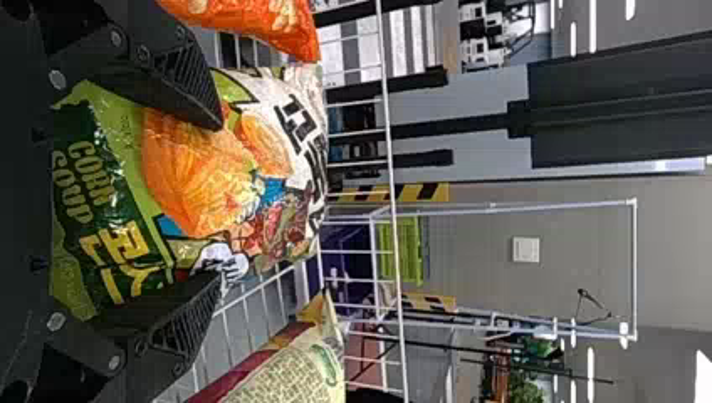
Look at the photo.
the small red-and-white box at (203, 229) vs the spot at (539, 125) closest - No small red-and-white box in view
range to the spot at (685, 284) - 160.7 cm
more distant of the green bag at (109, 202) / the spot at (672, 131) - The spot at (672, 131)
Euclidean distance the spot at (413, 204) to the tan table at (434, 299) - Not in the image
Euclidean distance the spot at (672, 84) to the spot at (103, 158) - 135.5 cm
